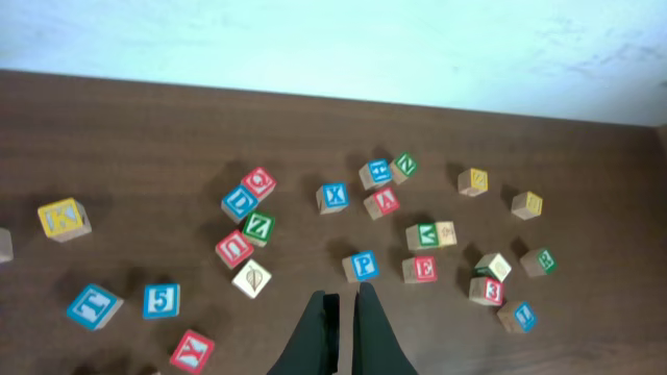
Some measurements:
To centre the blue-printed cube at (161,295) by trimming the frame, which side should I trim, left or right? right
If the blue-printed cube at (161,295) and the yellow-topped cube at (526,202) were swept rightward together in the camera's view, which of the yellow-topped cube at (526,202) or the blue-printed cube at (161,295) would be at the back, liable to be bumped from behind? the blue-printed cube
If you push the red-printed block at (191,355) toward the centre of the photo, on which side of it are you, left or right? left
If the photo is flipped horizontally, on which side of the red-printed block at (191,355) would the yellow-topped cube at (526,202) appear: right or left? left
